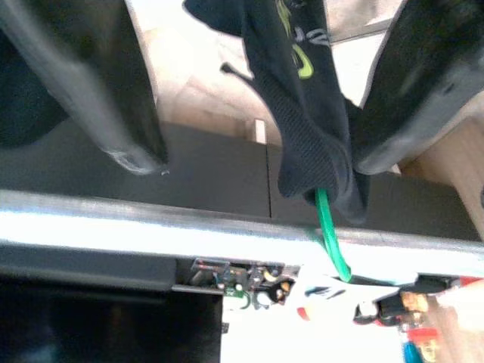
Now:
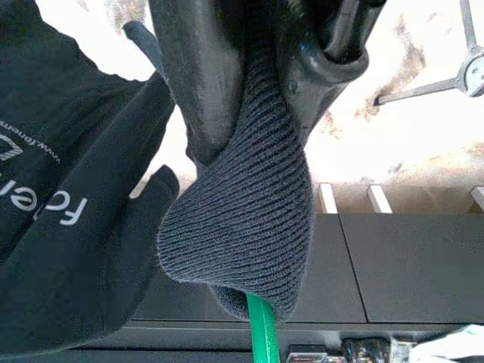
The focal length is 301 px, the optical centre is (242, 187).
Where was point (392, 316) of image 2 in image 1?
hidden
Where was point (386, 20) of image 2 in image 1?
out of view
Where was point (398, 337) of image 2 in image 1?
hidden
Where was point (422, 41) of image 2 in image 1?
out of view
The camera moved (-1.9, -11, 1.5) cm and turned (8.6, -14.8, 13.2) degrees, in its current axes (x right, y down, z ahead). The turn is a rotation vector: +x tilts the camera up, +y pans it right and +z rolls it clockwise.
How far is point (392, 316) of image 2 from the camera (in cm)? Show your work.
Same point in image 1: hidden, so can't triangulate
Depth ~ 69.2 cm
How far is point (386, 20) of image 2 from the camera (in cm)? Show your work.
Same point in image 1: out of view, so can't triangulate
Depth ~ 76.0 cm
